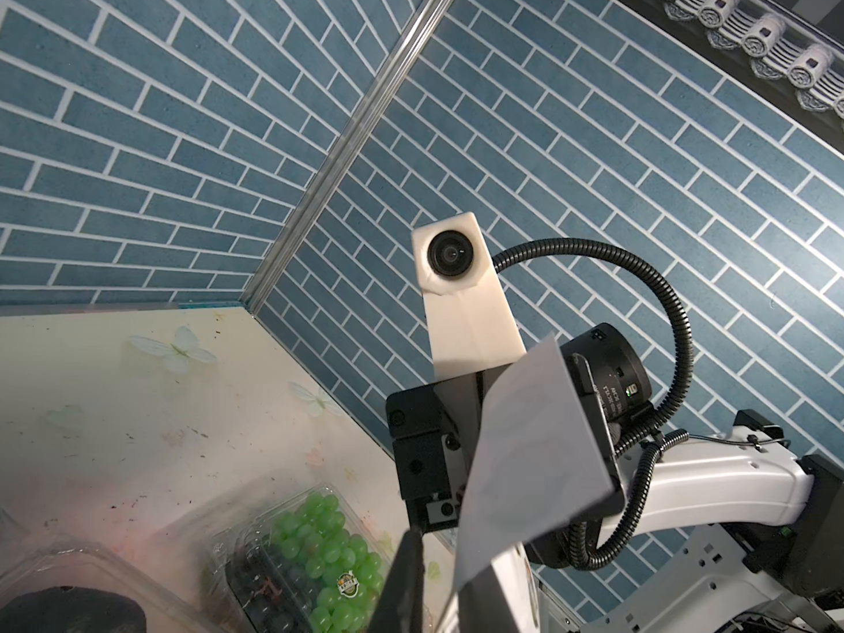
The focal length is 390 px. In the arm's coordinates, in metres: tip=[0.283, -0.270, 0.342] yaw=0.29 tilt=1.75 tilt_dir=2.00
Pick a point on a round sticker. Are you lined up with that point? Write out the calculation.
Round sticker: pixel (343, 584)
Where the gripper would land, going straight down: below the picture
Offset right in the picture ~ 0.077 m
Offset up in the picture ~ 0.208 m
Picture right, in the arm's axes = (cos(yaw), sin(yaw)) = (cos(0.29), sin(0.29)) = (0.958, 0.286)
Picture up, in the arm's axes = (-sin(yaw), cos(yaw)) = (-0.286, 0.958)
Move = offset right * picture right + offset up * picture up = 0.077 * (0.958, 0.286) + 0.208 * (-0.286, 0.958) = (0.014, 0.221) m
Goal = tip + move = (0.283, -0.270) + (0.014, 0.221) = (0.297, -0.049) m
Length of the move = sqrt(0.014**2 + 0.221**2) = 0.221 m
Lined up (within 0.02 m)? 0.221 >= 0.02, so no
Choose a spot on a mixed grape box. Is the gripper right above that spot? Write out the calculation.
Mixed grape box: pixel (311, 546)
Where the gripper would land, going straight down: below the picture
Offset right in the picture ~ -0.025 m
Offset up in the picture ~ -0.009 m (measured parallel to the ground, though from here the point appears above the landing spot)
Picture right, in the arm's axes = (cos(yaw), sin(yaw)) = (cos(0.29), sin(0.29)) = (0.958, 0.286)
Picture up, in the arm's axes = (-sin(yaw), cos(yaw)) = (-0.286, 0.958)
Move = offset right * picture right + offset up * picture up = -0.025 * (0.958, 0.286) + (-0.009) * (-0.286, 0.958) = (-0.021, -0.016) m
Goal = tip + move = (0.283, -0.270) + (-0.021, -0.016) = (0.262, -0.286) m
Length of the move = sqrt((-0.021)**2 + (-0.016)**2) = 0.026 m
Lined up (within 0.02 m)? 0.026 >= 0.02, so no
